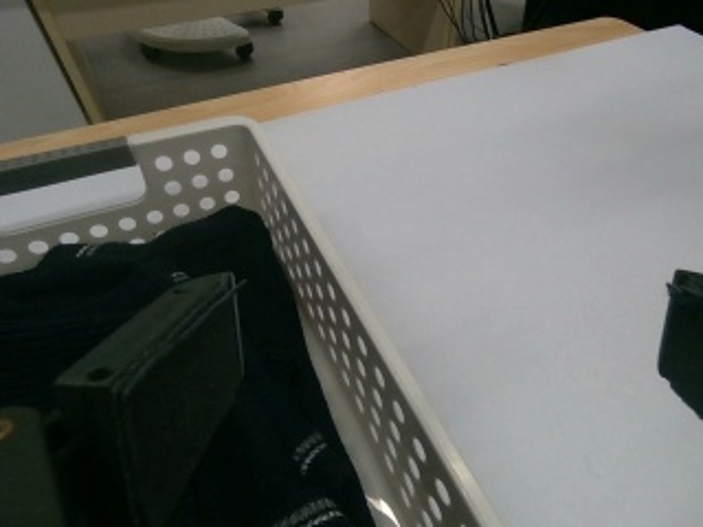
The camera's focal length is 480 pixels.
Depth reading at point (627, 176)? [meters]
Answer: It's 0.363m away.
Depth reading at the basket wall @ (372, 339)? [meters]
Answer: It's 0.171m away.
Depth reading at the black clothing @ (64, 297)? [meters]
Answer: It's 0.244m away.
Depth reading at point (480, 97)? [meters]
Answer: It's 0.449m away.
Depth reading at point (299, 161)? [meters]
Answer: It's 0.385m away.
